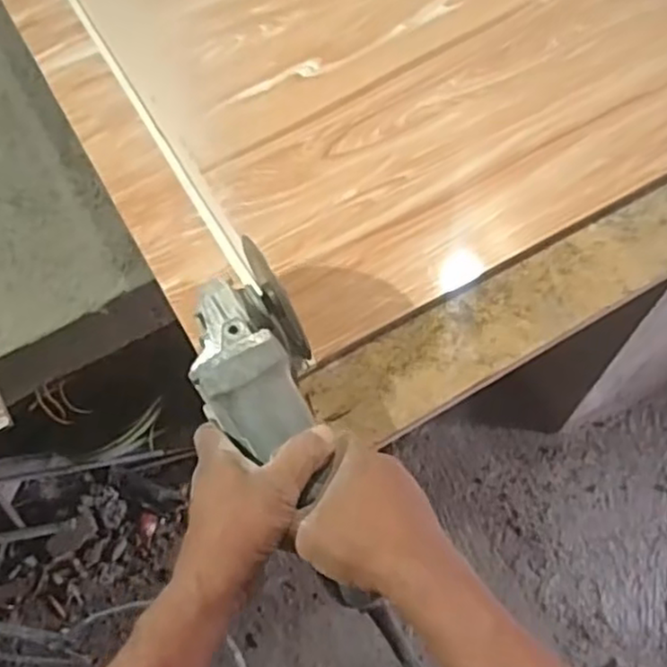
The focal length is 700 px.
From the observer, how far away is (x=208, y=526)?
410mm

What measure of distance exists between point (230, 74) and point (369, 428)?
1.282 feet

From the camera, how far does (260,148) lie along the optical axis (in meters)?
0.66

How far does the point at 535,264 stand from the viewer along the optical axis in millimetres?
605

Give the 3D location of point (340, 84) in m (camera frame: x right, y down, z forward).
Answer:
(0.007, -0.242, 0.696)

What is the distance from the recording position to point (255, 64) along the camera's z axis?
2.338ft

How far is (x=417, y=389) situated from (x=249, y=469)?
0.560ft

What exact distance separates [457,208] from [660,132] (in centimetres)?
20.3

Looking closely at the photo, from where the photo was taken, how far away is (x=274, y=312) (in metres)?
0.53

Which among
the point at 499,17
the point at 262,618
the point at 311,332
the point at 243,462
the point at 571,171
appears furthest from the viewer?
the point at 262,618

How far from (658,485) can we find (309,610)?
2.526 feet

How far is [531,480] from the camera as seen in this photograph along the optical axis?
146.2cm

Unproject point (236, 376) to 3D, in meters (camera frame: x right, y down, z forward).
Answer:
(-0.066, 0.030, 0.478)

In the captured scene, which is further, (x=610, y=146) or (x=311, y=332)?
(x=610, y=146)

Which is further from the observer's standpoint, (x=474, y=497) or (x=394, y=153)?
(x=474, y=497)

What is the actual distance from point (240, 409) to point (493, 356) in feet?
0.71

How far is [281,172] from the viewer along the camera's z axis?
0.65 meters

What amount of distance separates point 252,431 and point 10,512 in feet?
4.02

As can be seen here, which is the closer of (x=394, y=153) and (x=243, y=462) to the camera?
(x=243, y=462)

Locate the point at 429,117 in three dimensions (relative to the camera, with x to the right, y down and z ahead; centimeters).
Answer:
(9.1, -20.4, 67.3)

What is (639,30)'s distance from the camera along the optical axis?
2.364ft

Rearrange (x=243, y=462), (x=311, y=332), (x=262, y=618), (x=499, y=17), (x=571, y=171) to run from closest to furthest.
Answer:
1. (x=243, y=462)
2. (x=311, y=332)
3. (x=571, y=171)
4. (x=499, y=17)
5. (x=262, y=618)

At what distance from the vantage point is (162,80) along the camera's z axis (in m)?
0.70
